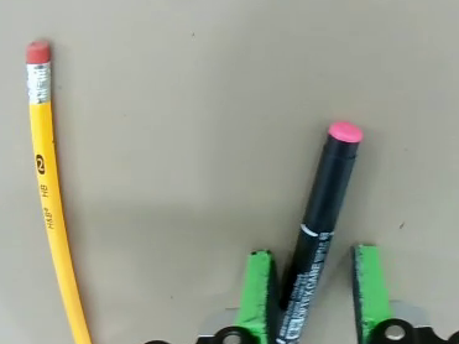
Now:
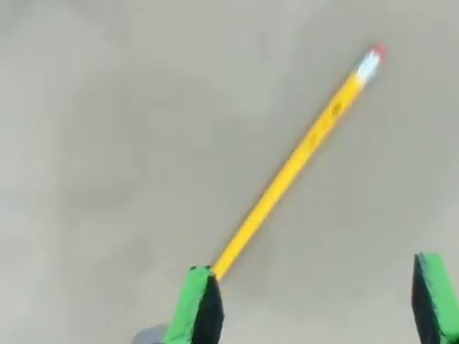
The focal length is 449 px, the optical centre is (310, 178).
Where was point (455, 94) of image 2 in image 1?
[200, 66]
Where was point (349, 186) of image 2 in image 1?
[148, 261]
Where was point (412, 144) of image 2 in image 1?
[186, 174]
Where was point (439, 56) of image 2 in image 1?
[135, 19]
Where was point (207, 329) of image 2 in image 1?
on the gripper
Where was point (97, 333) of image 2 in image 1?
out of view
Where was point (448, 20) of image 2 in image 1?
out of view
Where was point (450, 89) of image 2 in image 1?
[187, 62]
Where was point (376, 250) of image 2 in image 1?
hidden
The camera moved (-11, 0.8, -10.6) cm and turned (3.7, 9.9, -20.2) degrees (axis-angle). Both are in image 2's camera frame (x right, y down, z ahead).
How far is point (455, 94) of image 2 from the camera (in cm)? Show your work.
In image 1: (200, 66)
Lens distortion: too large to triangulate
Depth by eye ≈ 21.5 cm
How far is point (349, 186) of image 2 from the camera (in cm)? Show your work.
In image 1: (148, 261)
Lens distortion: too large to triangulate
Depth by eye ≈ 24.0 cm
